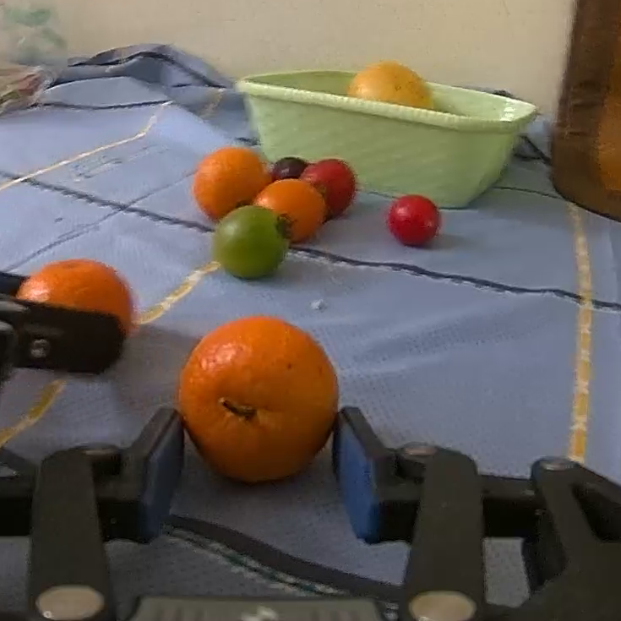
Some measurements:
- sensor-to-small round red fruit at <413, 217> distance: 29 cm
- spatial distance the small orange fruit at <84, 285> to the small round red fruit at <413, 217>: 16 cm
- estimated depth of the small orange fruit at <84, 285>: 20 cm
